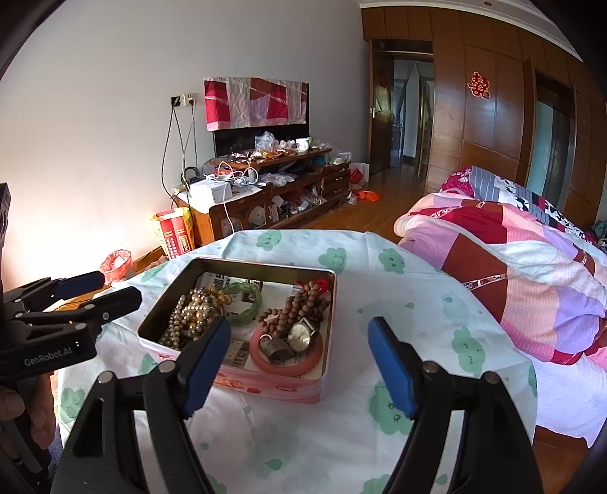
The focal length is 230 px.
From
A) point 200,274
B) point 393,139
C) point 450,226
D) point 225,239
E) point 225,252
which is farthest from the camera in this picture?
point 393,139

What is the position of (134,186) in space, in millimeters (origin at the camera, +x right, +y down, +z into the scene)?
(-975, -440, 1107)

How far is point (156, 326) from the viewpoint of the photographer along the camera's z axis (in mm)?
226

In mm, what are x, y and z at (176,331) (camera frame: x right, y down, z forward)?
(-132, 80, 224)

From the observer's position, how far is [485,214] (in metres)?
0.58

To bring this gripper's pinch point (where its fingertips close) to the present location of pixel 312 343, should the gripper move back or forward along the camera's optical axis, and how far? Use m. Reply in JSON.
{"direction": "forward", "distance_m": 0.088}

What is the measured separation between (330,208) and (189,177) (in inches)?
46.62

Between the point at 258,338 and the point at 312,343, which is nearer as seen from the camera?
the point at 312,343

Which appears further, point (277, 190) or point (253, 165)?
point (277, 190)

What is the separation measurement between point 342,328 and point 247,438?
16.1cm

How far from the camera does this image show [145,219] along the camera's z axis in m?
1.24

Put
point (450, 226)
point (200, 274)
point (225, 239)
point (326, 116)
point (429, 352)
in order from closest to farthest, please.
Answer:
point (429, 352) → point (200, 274) → point (225, 239) → point (450, 226) → point (326, 116)

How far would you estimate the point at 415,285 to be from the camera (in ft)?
1.00

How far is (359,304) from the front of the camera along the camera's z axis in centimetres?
28.8

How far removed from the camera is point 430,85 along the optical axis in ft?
8.75

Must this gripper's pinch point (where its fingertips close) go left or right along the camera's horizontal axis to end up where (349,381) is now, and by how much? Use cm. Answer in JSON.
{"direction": "right", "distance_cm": 5.1}

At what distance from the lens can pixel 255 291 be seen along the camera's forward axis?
0.947ft

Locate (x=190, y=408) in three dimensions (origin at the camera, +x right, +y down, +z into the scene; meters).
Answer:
(-0.036, 0.051, 0.061)

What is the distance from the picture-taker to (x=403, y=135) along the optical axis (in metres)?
3.73

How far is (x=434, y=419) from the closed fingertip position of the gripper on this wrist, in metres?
0.09

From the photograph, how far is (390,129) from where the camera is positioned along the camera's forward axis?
3.14 metres

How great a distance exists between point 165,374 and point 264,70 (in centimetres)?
197.8

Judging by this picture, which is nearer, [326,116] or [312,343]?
[312,343]

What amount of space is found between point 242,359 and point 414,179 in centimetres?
378.8

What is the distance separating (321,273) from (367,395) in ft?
0.50

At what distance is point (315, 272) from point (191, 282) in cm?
17.3

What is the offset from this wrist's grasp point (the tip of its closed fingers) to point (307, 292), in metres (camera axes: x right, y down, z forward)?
(0.011, 0.001, 0.127)
